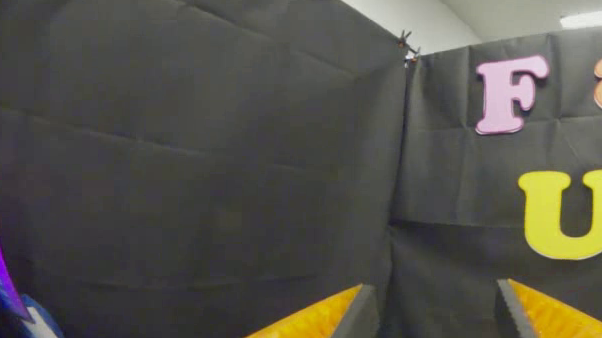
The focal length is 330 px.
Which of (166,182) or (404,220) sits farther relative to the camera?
(404,220)

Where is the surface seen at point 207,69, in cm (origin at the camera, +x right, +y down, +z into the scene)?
(-30.9, -32.0, 91.2)

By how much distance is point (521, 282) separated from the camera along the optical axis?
84.0 cm

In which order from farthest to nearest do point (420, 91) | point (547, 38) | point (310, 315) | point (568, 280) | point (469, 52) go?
point (420, 91) → point (469, 52) → point (547, 38) → point (568, 280) → point (310, 315)

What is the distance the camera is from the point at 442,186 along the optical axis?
118.9 cm

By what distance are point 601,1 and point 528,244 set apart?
2.896 m

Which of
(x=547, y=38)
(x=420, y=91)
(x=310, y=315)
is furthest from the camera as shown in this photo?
(x=420, y=91)

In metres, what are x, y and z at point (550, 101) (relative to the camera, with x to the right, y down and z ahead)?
(0.878, -0.279, 0.862)

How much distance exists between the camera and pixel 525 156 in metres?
0.917

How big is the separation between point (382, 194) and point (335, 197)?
0.842 feet

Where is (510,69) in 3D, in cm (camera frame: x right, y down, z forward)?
(82.1, -46.9, 102.6)

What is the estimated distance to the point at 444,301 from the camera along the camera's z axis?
1.068 meters

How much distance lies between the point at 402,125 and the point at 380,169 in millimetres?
293

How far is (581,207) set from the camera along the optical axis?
71.4 centimetres

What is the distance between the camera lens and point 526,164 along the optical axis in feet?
2.982

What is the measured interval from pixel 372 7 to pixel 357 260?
2.117 metres

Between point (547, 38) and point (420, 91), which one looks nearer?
point (547, 38)

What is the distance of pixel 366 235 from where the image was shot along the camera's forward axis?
4.081ft

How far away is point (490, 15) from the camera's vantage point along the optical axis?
259.0 centimetres

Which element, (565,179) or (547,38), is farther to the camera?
(547,38)

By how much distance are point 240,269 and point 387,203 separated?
0.708 m

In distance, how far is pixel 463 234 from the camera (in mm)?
1065

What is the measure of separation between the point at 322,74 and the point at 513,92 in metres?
0.762
